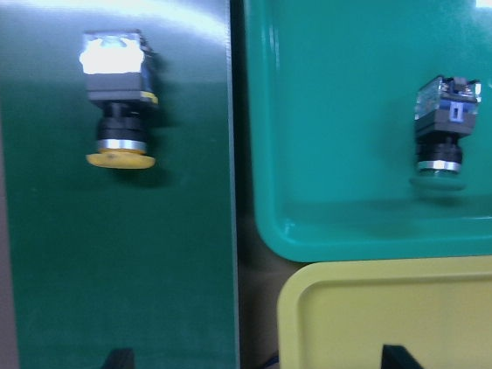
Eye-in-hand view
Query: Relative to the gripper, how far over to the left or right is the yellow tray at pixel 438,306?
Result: Right: 15.9 cm.
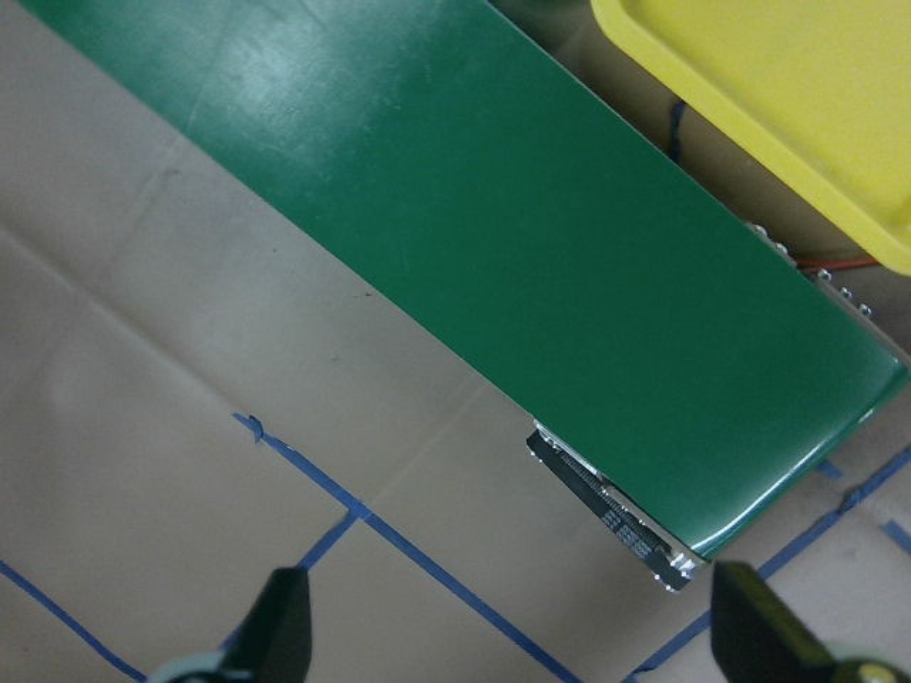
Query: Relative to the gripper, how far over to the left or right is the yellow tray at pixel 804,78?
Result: Right: 18.3 cm.
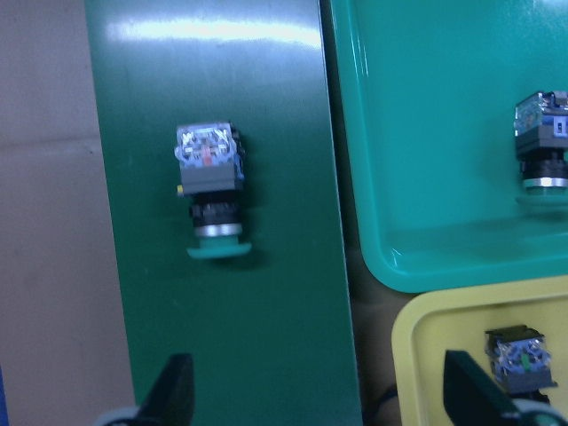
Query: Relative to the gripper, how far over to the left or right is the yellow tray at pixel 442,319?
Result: Right: 11.1 cm.
